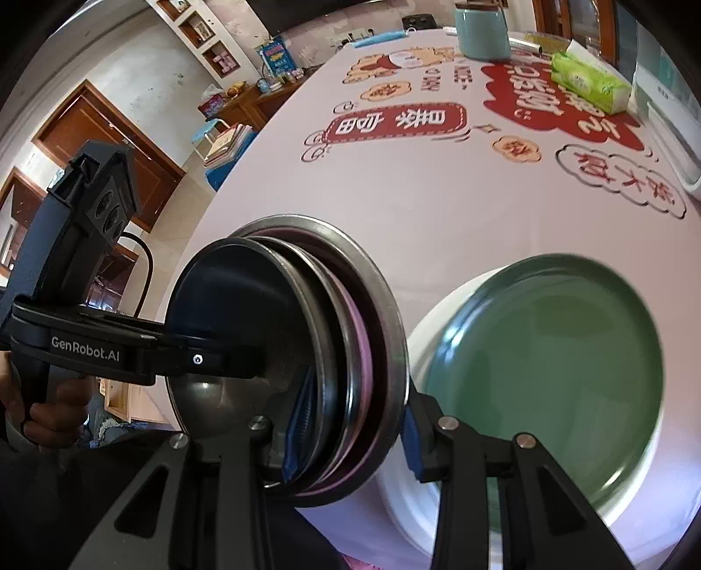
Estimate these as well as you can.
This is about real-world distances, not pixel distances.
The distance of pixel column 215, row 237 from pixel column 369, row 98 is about 344 millimetres.
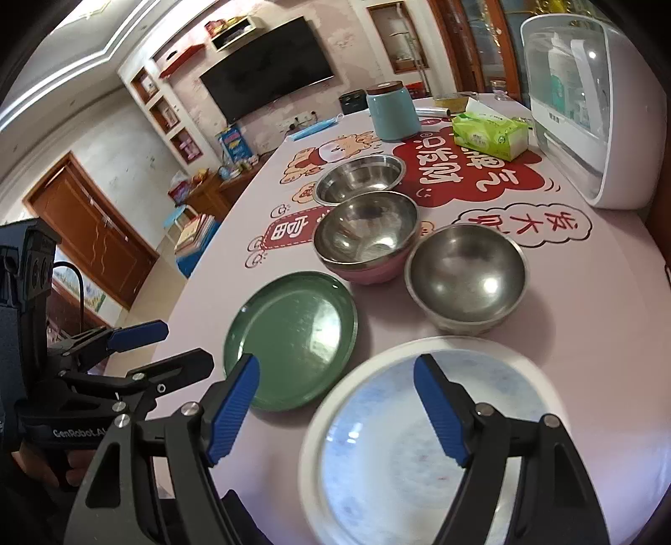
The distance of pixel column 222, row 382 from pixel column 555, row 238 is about 364 millimetres.
